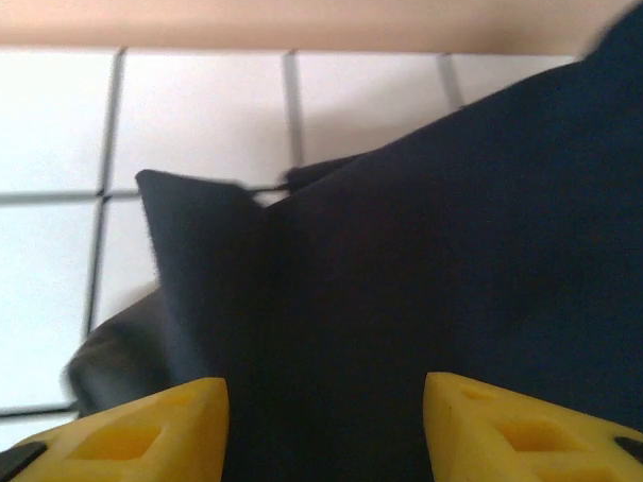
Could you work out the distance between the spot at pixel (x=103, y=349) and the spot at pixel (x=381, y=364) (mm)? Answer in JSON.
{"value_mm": 96}

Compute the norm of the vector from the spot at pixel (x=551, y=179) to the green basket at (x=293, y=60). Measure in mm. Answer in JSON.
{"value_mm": null}

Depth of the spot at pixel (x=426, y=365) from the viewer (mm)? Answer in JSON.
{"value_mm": 145}

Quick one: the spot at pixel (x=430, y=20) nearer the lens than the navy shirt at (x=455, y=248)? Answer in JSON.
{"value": false}

